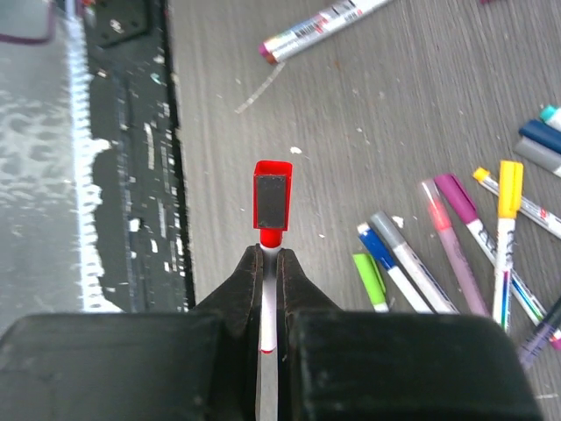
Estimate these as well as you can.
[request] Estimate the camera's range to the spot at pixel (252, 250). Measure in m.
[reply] About 0.138 m
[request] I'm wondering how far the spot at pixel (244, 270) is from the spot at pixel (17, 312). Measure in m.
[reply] About 0.413 m
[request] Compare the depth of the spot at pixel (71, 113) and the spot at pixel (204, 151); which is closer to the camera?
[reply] The spot at pixel (204, 151)
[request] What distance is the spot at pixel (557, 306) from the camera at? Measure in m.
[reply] About 0.223 m
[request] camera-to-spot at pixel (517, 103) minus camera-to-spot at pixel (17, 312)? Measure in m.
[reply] About -0.138 m
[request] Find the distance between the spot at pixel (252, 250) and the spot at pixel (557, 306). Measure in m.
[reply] About 0.216 m
